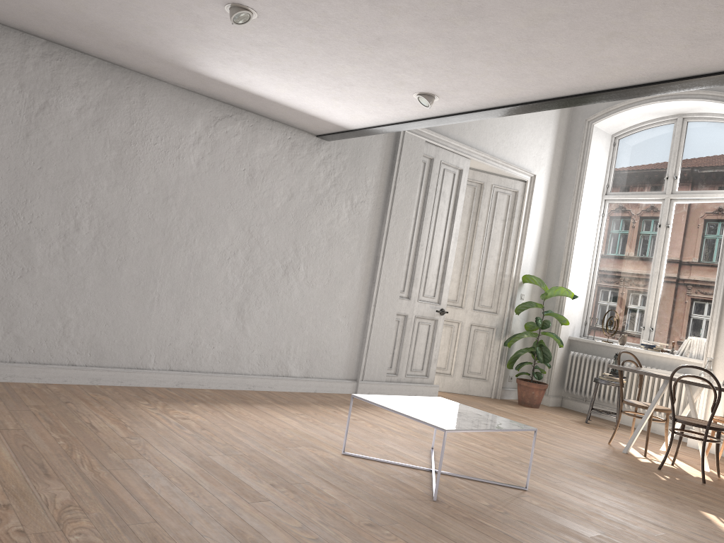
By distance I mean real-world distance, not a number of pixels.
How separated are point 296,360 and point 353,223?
149 cm

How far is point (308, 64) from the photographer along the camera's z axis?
13.4ft

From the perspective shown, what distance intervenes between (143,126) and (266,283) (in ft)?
5.64

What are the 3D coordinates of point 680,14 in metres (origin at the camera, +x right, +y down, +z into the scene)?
(1.37, -1.13, 2.69)

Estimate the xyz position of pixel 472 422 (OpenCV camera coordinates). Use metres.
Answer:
(0.67, 0.88, 3.79)

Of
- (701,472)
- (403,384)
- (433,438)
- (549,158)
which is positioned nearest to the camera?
(433,438)

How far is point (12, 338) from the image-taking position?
452 centimetres

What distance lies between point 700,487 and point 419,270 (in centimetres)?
339

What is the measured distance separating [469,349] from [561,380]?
140cm

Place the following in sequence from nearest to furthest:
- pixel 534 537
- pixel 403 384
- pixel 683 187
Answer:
pixel 534 537, pixel 403 384, pixel 683 187

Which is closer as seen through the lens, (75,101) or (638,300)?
(75,101)

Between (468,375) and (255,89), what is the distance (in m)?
4.64

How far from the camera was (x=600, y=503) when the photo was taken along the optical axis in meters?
3.95

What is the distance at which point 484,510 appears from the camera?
3.42 m

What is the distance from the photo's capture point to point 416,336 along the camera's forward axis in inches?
280

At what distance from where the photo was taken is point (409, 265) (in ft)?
22.8

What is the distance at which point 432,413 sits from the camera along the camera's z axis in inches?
152

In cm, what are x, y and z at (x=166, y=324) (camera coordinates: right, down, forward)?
(-163, 40, 523)

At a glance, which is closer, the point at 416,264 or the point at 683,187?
the point at 416,264

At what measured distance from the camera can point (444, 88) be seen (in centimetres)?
410

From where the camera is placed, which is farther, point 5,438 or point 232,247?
point 232,247

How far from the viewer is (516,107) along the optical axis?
4.19m

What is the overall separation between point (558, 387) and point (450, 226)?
8.97 ft
